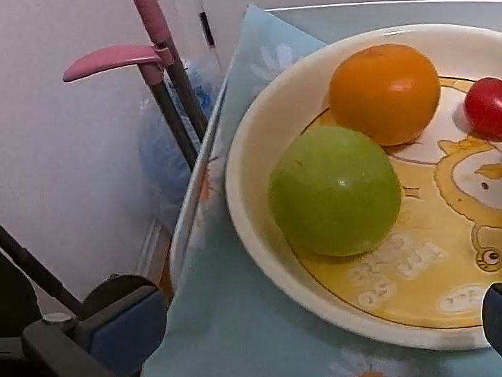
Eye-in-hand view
If a vertical crop line were drawn between the red tomato at (x=495, y=107) and the green apple, which side, right or left, should you keep to retain the red tomato at (x=495, y=107)?
=> right
With x increasing to the right across the image, is the x-coordinate of the red tomato at (x=495, y=107) less than that of the green apple?
=> no
Trimming the image upward from its lower edge, which of the red tomato at (x=495, y=107) or the green apple is the last to be trimmed off?
=> the red tomato
